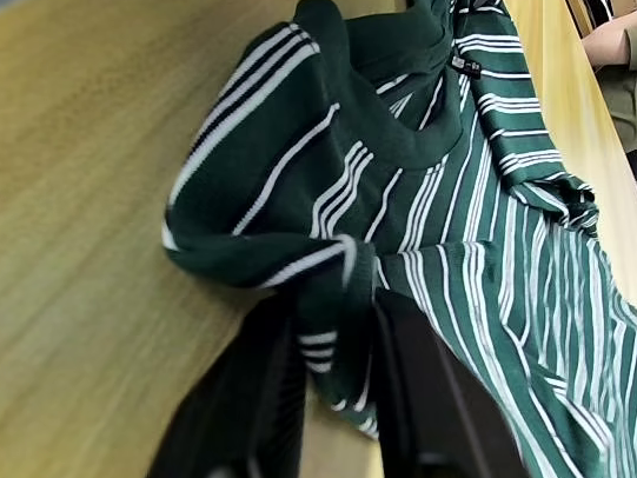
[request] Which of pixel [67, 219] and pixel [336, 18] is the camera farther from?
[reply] pixel [336, 18]
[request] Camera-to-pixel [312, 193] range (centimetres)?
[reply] approximately 10.2 cm
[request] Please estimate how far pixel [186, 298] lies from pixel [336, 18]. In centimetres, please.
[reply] approximately 10.5 cm
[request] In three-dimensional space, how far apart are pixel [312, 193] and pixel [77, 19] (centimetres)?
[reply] approximately 6.3 cm
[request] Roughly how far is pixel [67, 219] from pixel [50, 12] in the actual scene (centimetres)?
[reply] approximately 4.4 cm
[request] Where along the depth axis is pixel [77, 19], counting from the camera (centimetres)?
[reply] approximately 8.1 cm
